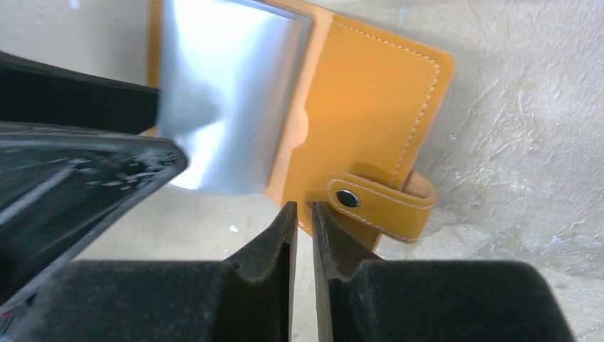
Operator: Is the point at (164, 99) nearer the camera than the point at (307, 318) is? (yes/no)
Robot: Yes.
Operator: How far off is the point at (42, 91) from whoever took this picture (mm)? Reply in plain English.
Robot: I'd say 137 millimeters.
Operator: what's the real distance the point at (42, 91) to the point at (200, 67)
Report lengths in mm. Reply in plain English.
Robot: My estimate is 72 millimeters.
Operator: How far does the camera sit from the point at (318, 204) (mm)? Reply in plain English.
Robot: I'd say 136 millimeters.
